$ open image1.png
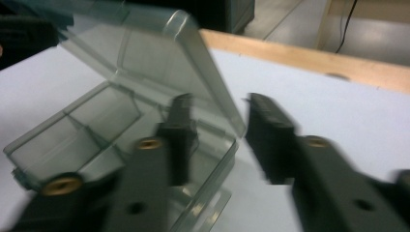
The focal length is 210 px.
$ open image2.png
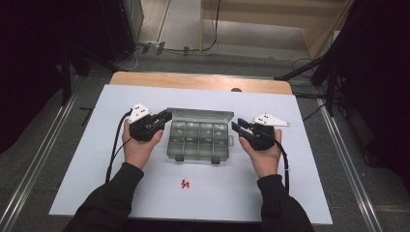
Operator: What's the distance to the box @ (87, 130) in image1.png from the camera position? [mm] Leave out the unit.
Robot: 222
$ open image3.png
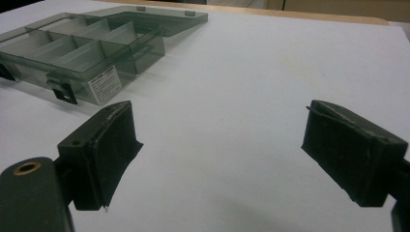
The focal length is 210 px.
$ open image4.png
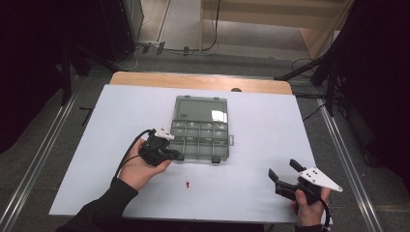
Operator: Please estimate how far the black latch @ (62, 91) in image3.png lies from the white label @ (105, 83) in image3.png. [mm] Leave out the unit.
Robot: 44
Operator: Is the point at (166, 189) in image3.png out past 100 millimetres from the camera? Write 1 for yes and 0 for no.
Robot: 1
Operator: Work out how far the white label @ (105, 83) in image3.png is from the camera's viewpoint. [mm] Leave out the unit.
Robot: 213
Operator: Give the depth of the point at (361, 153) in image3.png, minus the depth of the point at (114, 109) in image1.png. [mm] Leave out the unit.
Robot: -173
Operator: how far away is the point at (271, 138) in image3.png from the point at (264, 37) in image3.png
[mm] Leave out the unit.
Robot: 204
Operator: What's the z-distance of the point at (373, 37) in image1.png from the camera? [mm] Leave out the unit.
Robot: 1575
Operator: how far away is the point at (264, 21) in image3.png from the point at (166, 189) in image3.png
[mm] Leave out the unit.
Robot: 337
